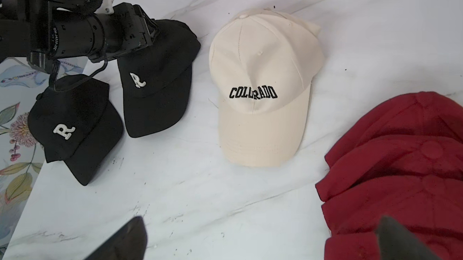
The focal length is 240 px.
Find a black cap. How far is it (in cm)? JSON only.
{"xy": [74, 119], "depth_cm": 50.6}
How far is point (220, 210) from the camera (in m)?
0.40
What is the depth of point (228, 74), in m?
0.39
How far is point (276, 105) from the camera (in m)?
0.37
